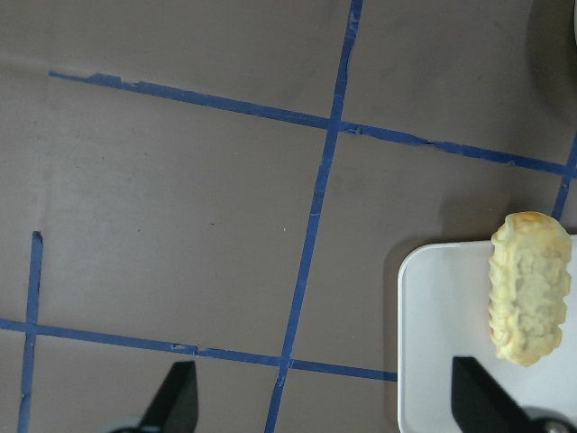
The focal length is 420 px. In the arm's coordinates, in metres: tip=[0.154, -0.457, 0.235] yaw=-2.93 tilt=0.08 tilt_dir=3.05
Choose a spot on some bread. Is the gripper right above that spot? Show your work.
Bread: pixel (529, 259)
Where the gripper would land: (284, 244)
Error right in the image ≈ 0.211 m
Error up in the image ≈ -0.012 m
Image right, in the arm's axes = (cos(yaw), sin(yaw)) = (cos(-2.93), sin(-2.93)) = (-0.978, -0.210)
Image up, in the arm's axes = (-sin(yaw), cos(yaw)) = (0.210, -0.978)
Move = error right · image right + error up · image up = 0.211 · (-0.978, -0.210) + (-0.012) · (0.210, -0.978) = (-0.209, -0.033) m
Goal = tip + move = (0.154, -0.457) + (-0.209, -0.033) = (-0.055, -0.490) m
Distance to move = √((-0.209)² + (-0.033)²) = 0.212 m
Lined up (within 0.02 m)? 0.212 ≥ 0.02, so no
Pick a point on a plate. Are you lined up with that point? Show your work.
Plate: pixel (444, 277)
Where the gripper would land: (284, 244)
Error right in the image ≈ 0.155 m
Error up in the image ≈ -0.038 m
Image right, in the arm's axes = (cos(yaw), sin(yaw)) = (cos(-2.93), sin(-2.93)) = (-0.978, -0.210)
Image up, in the arm's axes = (-sin(yaw), cos(yaw)) = (0.210, -0.978)
Move = error right · image right + error up · image up = 0.155 · (-0.978, -0.210) + (-0.038) · (0.210, -0.978) = (-0.160, 0.005) m
Goal = tip + move = (0.154, -0.457) + (-0.160, 0.005) = (-0.006, -0.452) m
Distance to move = √((-0.160)² + 0.005²) = 0.160 m
Lined up (within 0.02 m)? 0.160 ≥ 0.02, so no
